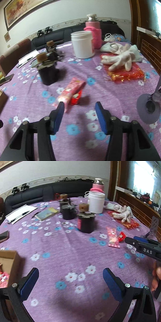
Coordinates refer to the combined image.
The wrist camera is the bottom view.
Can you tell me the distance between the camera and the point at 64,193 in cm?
113.4

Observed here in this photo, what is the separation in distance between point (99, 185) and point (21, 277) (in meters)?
0.537

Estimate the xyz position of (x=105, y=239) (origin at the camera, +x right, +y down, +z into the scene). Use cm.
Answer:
(8.7, -0.9, 26.1)

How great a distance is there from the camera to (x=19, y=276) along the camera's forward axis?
143 mm

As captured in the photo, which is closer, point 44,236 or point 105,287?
point 105,287

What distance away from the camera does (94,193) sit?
0.331m

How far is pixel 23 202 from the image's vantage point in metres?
0.951

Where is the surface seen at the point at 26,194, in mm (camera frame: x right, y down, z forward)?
(-857, -805, 906)

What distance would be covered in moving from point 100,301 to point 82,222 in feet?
0.730

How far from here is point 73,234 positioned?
256 millimetres

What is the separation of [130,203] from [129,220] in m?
0.829

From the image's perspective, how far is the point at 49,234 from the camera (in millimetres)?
255

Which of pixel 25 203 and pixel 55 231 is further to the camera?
pixel 25 203

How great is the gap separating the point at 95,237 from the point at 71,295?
0.605 feet

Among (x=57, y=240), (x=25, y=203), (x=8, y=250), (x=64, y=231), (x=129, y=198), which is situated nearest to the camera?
(x=8, y=250)

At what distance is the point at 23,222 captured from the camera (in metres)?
0.306

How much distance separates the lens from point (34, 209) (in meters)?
0.405
